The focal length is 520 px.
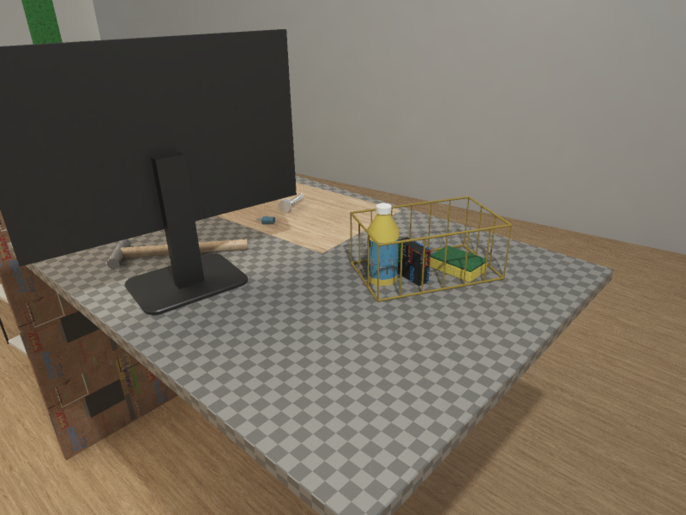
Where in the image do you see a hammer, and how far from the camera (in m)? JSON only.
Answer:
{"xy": [162, 250], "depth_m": 1.211}

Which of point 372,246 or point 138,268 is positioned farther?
point 138,268

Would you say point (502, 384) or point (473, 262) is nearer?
point (502, 384)

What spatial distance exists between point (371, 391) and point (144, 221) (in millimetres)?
543

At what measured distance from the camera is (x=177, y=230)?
3.342 feet

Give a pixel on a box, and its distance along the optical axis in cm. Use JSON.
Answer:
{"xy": [414, 262], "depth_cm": 106.9}

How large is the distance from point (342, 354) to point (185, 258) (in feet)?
1.29

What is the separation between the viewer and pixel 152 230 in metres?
1.01

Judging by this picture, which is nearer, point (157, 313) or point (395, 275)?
point (157, 313)

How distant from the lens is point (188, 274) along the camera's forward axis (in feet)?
3.50

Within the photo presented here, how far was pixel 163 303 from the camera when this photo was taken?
101.8 centimetres

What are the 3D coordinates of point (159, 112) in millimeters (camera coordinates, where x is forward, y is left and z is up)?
(944, 333, 261)

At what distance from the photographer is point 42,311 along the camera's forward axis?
1578 millimetres

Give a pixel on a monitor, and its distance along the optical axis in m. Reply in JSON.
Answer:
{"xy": [143, 148], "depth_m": 0.950}

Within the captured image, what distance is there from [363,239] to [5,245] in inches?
39.35

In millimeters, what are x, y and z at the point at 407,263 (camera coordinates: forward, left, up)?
(1089, -135, -13)

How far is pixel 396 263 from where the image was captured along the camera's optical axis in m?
1.08

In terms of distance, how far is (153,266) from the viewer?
117.9 cm

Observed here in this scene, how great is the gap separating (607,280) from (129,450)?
5.301ft

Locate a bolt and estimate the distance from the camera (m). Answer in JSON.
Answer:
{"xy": [287, 204], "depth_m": 1.430}

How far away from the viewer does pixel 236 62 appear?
997 mm
